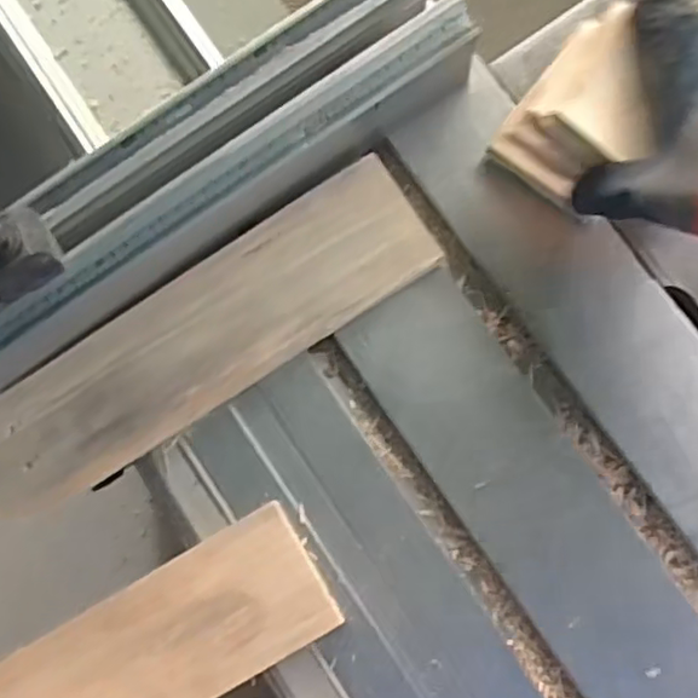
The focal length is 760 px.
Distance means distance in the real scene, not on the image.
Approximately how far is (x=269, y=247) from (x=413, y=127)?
13.5cm

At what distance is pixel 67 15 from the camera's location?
70.6 centimetres

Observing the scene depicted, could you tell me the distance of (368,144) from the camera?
0.547m

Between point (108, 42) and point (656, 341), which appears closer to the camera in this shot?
point (656, 341)

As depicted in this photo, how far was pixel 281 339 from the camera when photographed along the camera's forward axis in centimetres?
50.9

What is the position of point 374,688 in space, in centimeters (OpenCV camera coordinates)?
(1.6, 21.5, 46.4)

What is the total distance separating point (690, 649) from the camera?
0.460 m

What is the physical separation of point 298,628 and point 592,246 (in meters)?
0.314

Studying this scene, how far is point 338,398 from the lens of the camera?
0.512 metres

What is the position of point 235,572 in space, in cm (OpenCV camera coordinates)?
(-7.4, 14.5, 47.6)

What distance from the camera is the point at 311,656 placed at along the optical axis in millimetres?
466

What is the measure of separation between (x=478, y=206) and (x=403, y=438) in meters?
0.169

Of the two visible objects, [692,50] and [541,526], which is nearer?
[692,50]

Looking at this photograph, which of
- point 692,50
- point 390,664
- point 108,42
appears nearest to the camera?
point 692,50

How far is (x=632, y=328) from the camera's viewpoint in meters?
0.508

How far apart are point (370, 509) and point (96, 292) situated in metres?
0.228

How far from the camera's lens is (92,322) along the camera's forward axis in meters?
0.500

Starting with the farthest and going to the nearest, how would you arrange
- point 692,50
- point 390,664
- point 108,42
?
1. point 108,42
2. point 390,664
3. point 692,50

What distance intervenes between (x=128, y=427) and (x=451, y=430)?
0.216 meters

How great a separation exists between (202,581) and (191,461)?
0.080 meters

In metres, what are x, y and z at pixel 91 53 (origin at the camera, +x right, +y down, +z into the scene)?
(-0.232, -0.262, 0.693)

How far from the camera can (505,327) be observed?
1.713ft

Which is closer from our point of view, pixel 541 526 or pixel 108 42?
pixel 541 526
